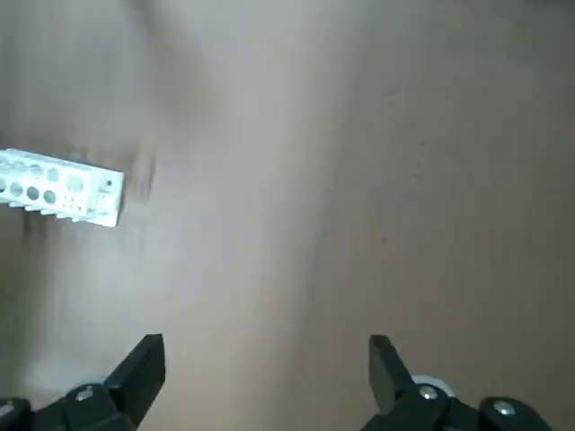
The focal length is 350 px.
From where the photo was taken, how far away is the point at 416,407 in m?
0.090

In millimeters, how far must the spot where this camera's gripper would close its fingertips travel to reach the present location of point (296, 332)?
486

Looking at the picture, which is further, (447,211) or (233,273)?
(233,273)

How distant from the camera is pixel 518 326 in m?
0.582

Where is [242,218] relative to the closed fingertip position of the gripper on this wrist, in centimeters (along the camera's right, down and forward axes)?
(-7.2, -5.2, 44.7)

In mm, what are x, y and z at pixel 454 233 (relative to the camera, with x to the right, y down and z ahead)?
(274, 28, 574)

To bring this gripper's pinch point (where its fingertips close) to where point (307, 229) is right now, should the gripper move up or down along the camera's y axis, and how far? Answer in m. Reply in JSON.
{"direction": "up", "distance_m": 0.033}

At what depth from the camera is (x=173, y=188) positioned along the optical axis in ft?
1.991

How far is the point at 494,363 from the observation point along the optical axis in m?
0.592

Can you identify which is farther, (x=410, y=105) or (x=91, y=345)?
(x=91, y=345)

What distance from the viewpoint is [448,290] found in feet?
1.920

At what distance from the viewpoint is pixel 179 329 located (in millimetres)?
635

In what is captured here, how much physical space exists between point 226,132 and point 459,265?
0.450 m

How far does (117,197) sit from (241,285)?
267mm

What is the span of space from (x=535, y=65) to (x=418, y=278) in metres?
0.381

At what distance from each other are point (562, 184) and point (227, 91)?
22.18 inches

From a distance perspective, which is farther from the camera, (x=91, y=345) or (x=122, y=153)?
(x=91, y=345)

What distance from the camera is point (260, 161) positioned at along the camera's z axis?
0.589m

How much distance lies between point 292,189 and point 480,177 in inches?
12.05

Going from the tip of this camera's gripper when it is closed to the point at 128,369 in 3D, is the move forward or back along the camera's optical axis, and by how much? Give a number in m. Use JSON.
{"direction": "back", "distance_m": 0.043}

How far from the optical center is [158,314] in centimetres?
63.6

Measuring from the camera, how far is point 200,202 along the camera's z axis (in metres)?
0.605

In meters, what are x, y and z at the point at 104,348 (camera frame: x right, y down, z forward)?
(-0.348, 0.250, 0.653)

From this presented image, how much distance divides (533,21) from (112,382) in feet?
2.285

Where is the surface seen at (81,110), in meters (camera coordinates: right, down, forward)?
(-0.364, -0.186, 0.605)
